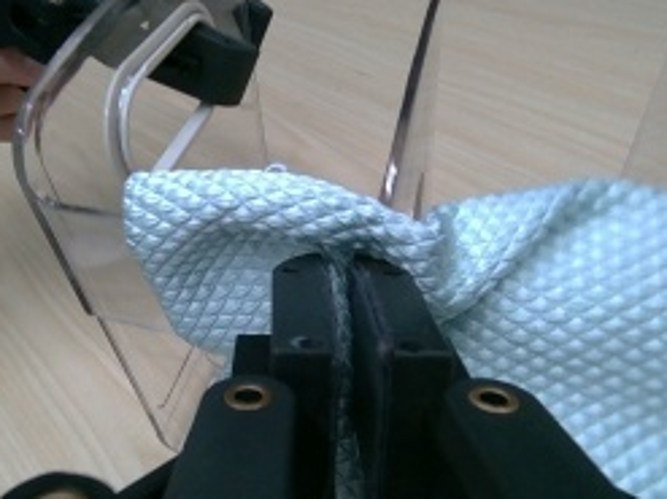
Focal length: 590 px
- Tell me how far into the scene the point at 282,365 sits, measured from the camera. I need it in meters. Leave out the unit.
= 0.073
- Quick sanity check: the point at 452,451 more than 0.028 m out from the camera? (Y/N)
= Y
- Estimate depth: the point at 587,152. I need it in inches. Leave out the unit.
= 13.6
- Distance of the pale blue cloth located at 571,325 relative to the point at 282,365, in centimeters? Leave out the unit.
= 5.9
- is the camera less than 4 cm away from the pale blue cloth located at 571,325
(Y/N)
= N
